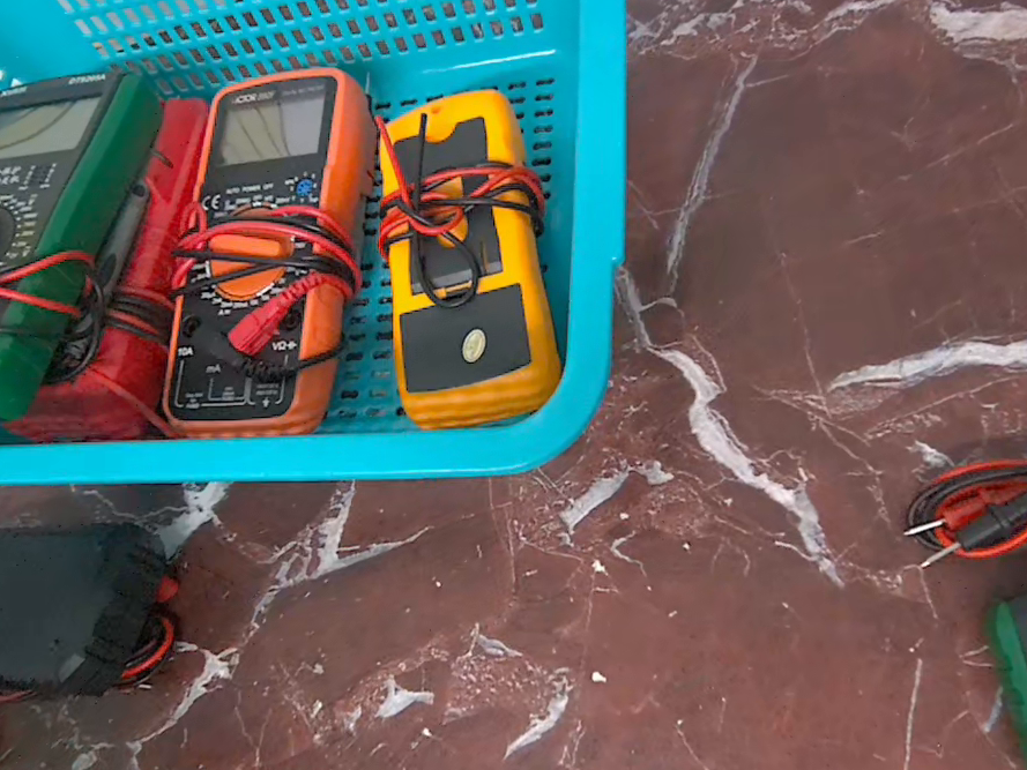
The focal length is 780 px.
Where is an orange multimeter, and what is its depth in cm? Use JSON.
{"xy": [269, 245], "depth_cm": 35.2}
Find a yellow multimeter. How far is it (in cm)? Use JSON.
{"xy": [462, 192], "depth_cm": 34.6}
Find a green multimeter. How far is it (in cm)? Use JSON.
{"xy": [53, 152], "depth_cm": 34.9}
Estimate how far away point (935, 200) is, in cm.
33.4
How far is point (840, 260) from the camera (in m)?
0.337
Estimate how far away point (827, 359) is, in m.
0.326
